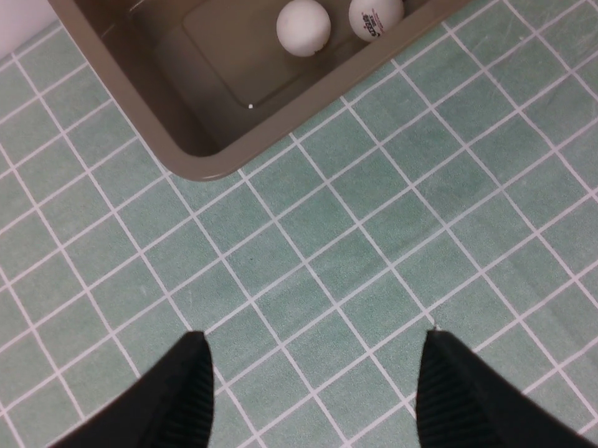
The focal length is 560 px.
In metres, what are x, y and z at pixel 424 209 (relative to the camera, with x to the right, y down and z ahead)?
(0.090, -0.011, 0.403)

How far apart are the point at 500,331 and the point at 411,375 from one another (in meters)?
0.067

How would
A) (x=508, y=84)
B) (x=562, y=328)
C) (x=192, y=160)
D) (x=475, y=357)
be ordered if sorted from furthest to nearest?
(x=508, y=84)
(x=562, y=328)
(x=192, y=160)
(x=475, y=357)

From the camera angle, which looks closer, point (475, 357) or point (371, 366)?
point (475, 357)

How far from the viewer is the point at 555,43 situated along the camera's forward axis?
42.1cm

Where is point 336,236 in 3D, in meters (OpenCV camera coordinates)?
(0.027, 0.009, 0.406)

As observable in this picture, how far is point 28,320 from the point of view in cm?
41.8

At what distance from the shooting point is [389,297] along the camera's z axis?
393 millimetres

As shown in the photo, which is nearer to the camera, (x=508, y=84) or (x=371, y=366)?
(x=371, y=366)

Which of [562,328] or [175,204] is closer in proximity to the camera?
[562,328]

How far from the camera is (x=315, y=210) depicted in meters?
0.412

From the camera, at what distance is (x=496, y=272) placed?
38.9 centimetres

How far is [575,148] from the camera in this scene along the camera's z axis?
40.2 centimetres

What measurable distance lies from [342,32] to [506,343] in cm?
26.0

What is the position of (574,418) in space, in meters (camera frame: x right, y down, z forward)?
(0.178, 0.126, 0.364)

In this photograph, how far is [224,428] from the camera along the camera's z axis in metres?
0.385

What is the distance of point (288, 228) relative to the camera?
0.411 metres

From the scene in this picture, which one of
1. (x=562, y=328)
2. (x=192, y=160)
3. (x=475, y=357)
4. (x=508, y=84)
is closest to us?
(x=475, y=357)

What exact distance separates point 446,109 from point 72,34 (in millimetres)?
261

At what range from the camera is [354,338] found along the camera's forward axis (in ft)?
1.277

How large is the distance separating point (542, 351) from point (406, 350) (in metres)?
0.089

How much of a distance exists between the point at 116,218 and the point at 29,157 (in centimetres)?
9.0

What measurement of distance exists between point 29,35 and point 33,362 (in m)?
0.264
